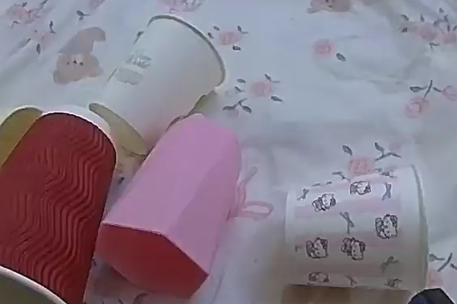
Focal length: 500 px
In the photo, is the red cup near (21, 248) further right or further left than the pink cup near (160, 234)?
left
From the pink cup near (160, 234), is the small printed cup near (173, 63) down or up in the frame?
up
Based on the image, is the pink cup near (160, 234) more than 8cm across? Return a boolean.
false
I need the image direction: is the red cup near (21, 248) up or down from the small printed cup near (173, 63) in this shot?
down
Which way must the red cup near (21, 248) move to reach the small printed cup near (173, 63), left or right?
right
